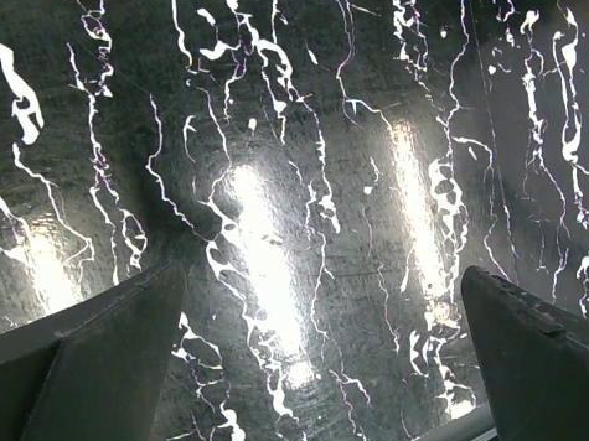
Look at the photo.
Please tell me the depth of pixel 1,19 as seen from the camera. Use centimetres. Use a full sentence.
In camera coordinates, pixel 1,19 has a depth of 26.0 centimetres.

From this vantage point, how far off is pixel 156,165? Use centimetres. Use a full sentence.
Pixel 156,165 appears at a camera distance of 28.9 centimetres.

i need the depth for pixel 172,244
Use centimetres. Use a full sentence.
Pixel 172,244 has a depth from the camera of 29.6 centimetres.

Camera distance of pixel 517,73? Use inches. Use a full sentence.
Pixel 517,73 has a depth from the camera of 14.1 inches.

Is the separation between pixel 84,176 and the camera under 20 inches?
Yes

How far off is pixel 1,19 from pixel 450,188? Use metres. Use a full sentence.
The Euclidean distance from pixel 450,188 to pixel 1,19 measures 0.294 metres.

